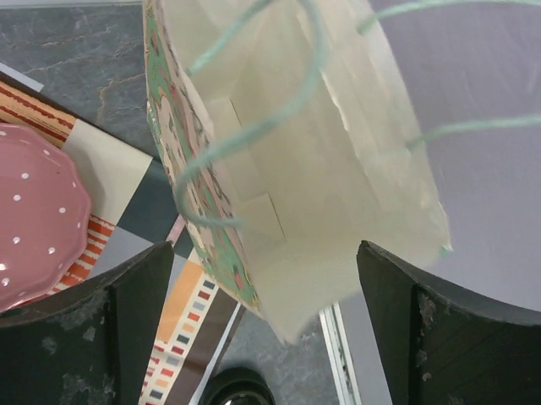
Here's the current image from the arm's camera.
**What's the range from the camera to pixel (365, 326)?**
413 mm

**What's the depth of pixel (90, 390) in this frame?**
81 mm

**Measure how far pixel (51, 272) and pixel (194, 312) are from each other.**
164 mm

